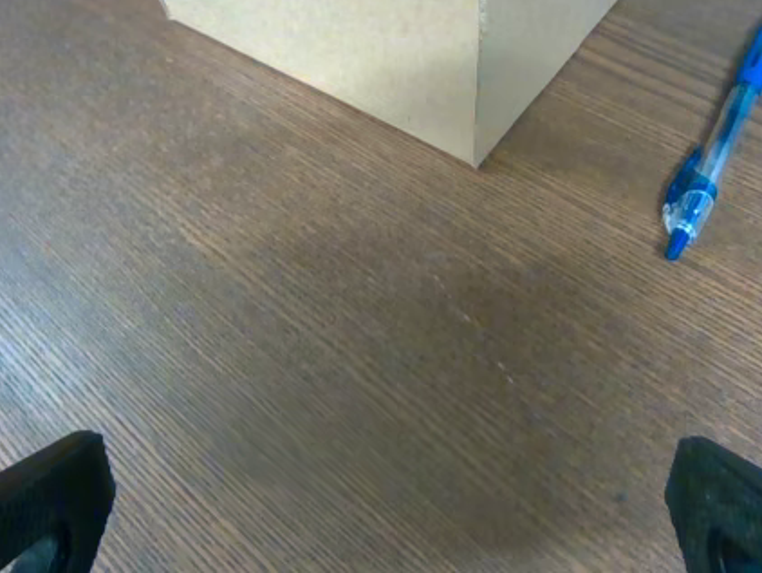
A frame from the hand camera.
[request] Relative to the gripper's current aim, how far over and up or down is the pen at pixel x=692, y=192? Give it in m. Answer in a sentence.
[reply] That's 0.109m right and 0.000m up.
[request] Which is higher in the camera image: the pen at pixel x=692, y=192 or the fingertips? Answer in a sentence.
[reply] In the camera image, the pen at pixel x=692, y=192 appears higher than the fingertips.
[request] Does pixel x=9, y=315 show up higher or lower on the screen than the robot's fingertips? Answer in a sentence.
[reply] In the camera image, pixel x=9, y=315 appears higher than the robot's fingertips.
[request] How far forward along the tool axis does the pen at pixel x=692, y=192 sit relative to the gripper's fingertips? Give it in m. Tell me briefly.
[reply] About 0.131m, forward only.
